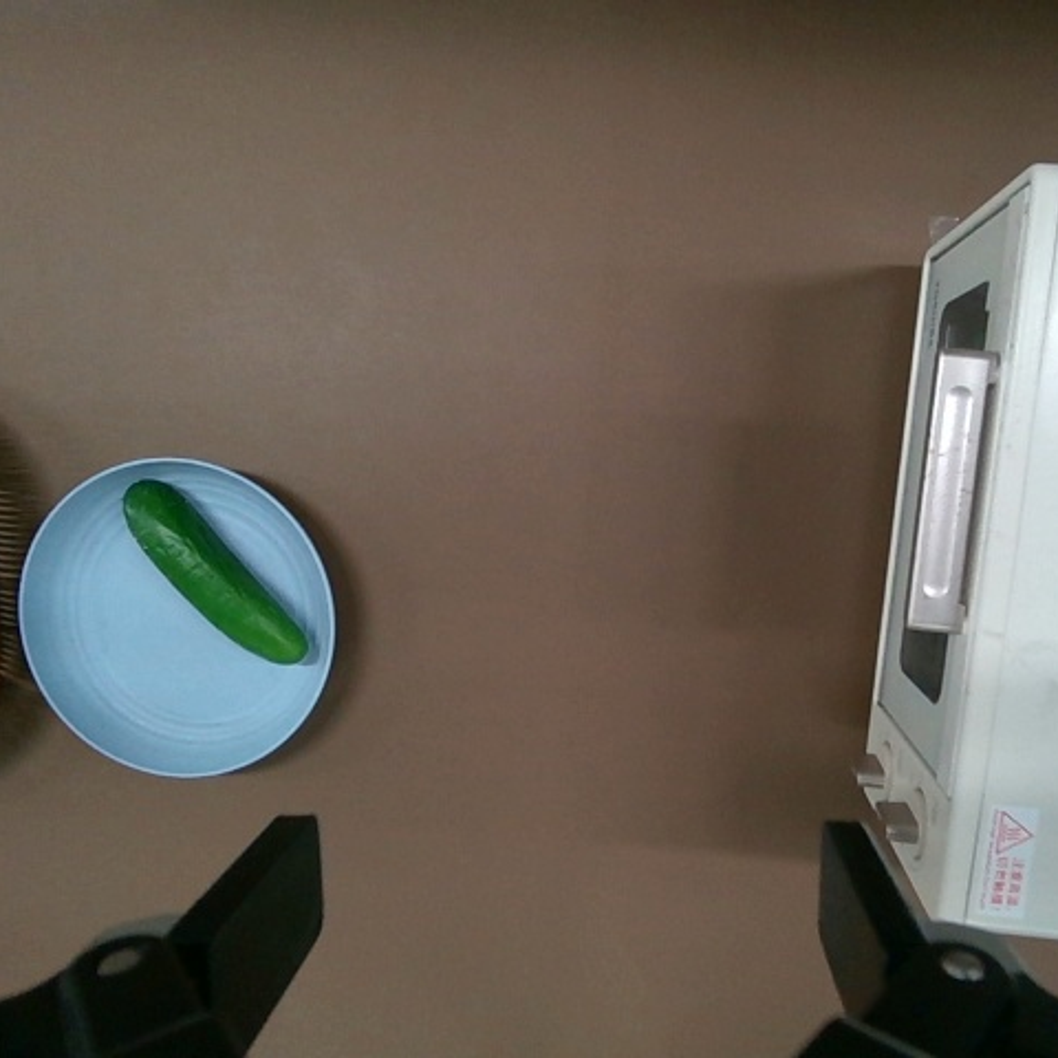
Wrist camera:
Is the cucumber's center x pixel coordinate less than the knobs's?
Answer: yes
To find the knobs in the image after spotting the cucumber, should I look right or left?
Answer: right
Starting at the middle of the photo, does the path to the plate at x=148, y=662 head away from or towards the right border?
Answer: away from
